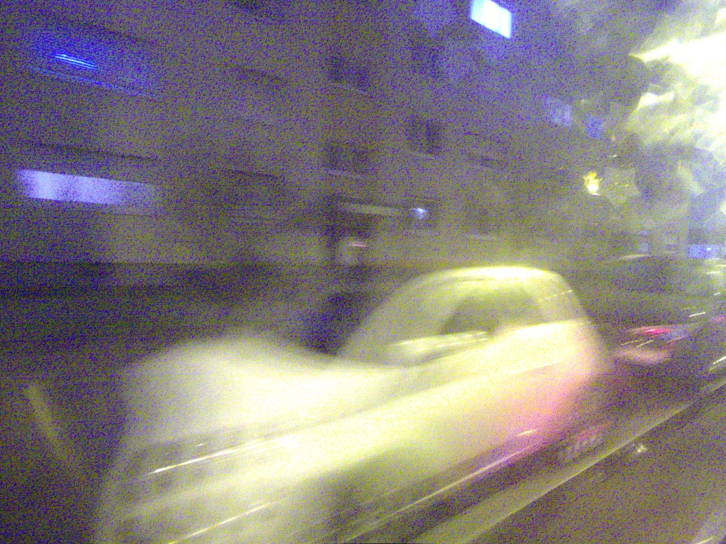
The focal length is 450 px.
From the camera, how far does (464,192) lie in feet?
57.7

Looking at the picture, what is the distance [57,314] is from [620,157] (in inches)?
1124

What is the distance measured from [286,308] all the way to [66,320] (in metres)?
5.24

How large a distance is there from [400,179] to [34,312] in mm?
11380

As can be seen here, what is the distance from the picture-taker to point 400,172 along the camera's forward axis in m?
15.7

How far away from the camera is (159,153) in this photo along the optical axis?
11.5 meters

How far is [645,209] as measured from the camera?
85.9ft

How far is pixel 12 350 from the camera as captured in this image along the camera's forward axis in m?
5.77

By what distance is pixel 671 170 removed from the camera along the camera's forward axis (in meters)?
28.1

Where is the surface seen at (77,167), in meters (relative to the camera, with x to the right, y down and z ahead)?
(-6.53, -2.31, 10.65)

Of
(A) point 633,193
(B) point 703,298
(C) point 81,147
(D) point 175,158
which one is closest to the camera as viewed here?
(B) point 703,298

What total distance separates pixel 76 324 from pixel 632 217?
27.7 m

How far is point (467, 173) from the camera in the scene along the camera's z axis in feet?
57.7

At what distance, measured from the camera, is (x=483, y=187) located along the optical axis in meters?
18.1

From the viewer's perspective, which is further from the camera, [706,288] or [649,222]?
[649,222]

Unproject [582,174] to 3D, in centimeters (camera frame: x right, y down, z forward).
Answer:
(1113, -475, 2223)

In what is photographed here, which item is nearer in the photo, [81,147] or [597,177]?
[81,147]

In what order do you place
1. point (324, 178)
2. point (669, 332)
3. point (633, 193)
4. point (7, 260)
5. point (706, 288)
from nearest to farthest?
point (669, 332)
point (706, 288)
point (7, 260)
point (324, 178)
point (633, 193)

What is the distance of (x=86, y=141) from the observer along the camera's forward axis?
1063 centimetres

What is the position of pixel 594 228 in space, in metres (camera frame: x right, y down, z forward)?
(12.41, -2.24, 23.47)

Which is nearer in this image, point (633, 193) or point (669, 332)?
point (669, 332)

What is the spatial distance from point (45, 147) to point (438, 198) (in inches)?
471

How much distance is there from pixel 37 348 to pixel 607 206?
25229mm
